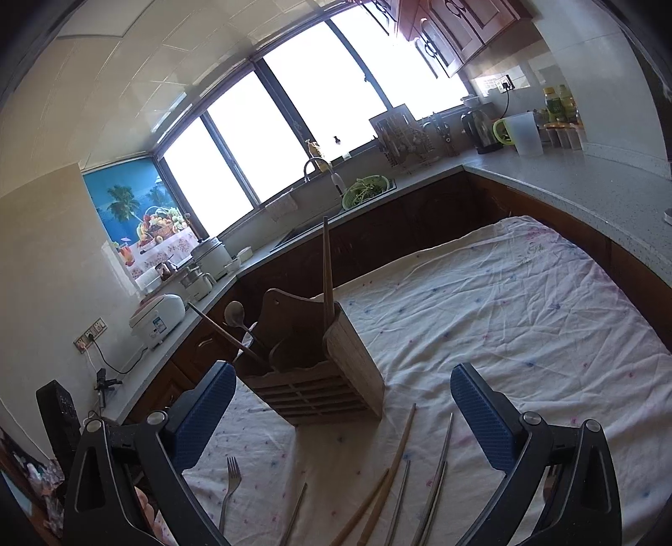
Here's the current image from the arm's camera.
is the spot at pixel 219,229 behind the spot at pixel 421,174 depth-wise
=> yes
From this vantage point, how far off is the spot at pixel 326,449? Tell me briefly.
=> The distance between the lens and the spot at pixel 326,449 is 0.9ft.
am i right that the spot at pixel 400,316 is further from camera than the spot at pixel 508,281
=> yes
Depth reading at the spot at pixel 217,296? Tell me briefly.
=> Along the camera's viewing axis, the spot at pixel 217,296 is 4.4ft out.
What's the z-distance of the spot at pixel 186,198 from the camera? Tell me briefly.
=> Measured from the camera, the spot at pixel 186,198 is 6.9ft away.
